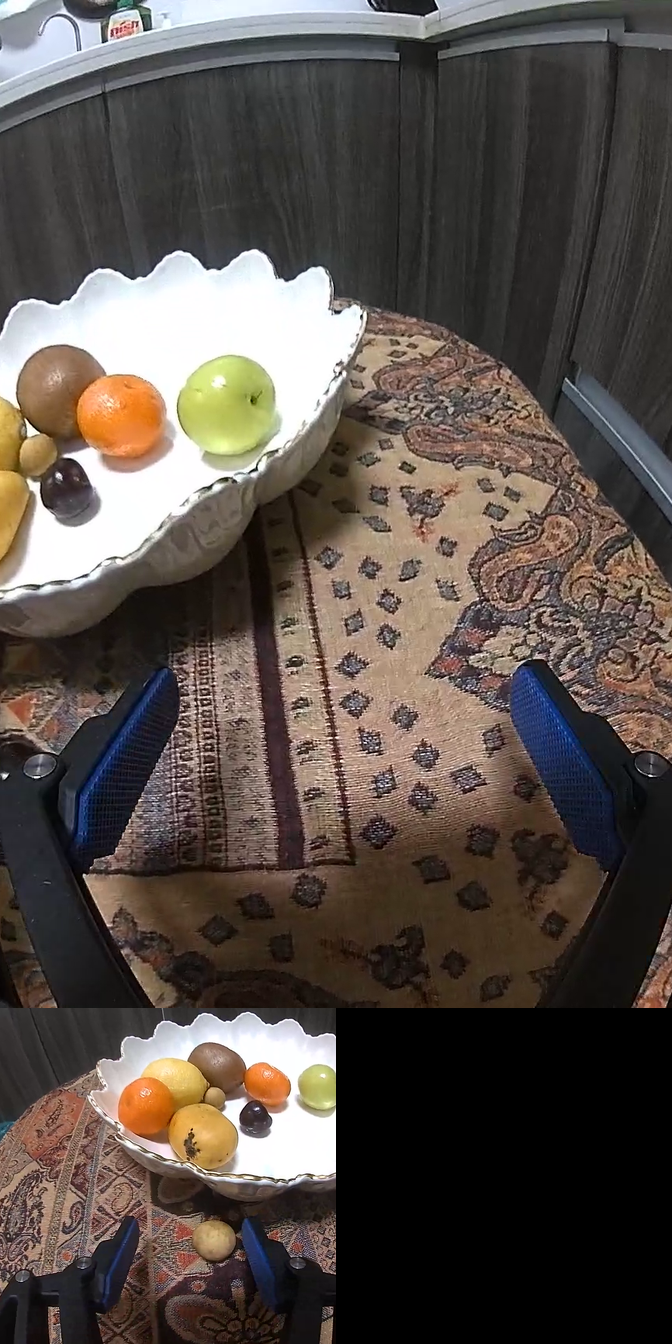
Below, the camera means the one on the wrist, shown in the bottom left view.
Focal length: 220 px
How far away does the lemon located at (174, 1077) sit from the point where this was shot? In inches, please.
It's about 7.0in away.
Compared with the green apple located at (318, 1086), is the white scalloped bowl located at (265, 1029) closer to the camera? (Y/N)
N.
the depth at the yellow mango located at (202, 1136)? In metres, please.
That's 0.136m.
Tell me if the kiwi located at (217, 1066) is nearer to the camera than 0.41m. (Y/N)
Y.
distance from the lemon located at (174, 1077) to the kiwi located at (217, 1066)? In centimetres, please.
roughly 5.0cm
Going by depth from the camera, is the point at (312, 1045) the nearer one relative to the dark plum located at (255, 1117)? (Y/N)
N.
